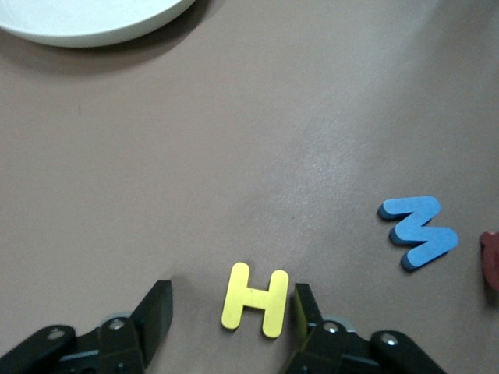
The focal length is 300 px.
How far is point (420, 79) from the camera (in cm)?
21.2
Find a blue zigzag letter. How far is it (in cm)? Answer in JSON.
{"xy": [433, 241], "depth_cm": 15.9}
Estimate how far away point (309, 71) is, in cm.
21.5
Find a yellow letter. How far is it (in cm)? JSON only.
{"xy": [242, 296], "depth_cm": 14.9}
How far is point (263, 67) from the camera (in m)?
0.22
